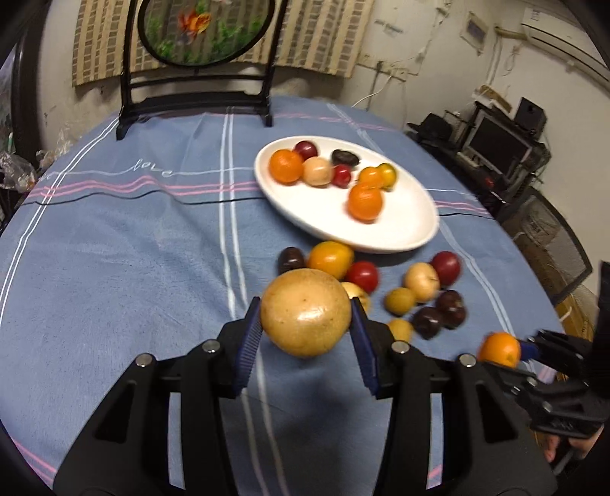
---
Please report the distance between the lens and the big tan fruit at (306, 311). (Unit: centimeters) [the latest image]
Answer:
10.0 cm
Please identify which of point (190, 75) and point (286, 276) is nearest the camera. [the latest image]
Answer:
point (286, 276)
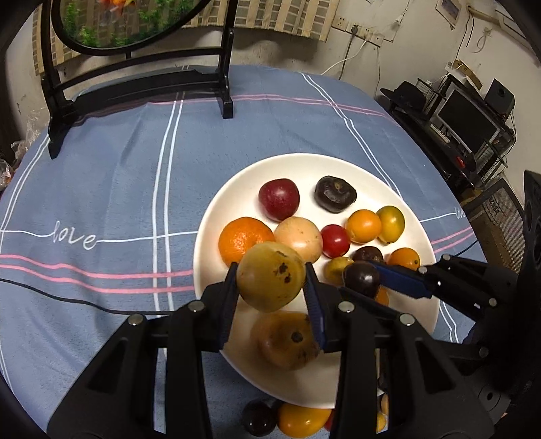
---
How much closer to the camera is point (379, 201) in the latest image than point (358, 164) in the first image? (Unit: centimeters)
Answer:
12.5 cm
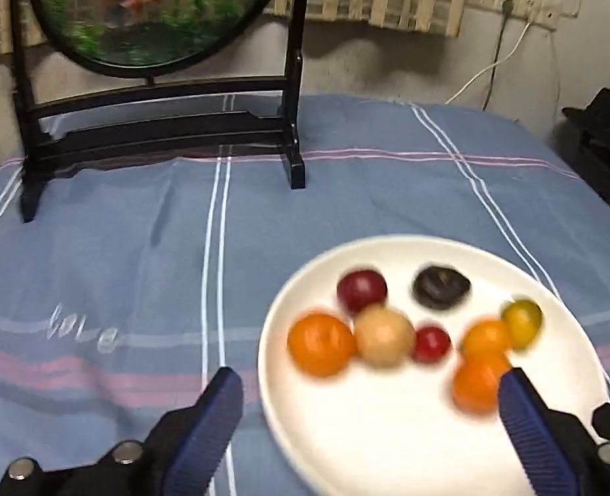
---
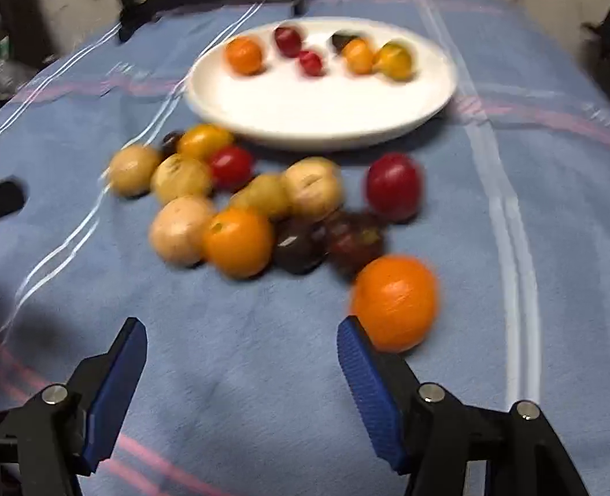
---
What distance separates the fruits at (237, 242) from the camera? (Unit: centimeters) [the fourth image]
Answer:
18.1 cm
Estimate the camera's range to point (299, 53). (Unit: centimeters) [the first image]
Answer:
82.6 cm
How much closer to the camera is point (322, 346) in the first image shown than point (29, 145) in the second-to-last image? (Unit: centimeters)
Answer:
30.7 cm
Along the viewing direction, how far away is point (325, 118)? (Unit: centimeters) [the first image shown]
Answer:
53.8 cm
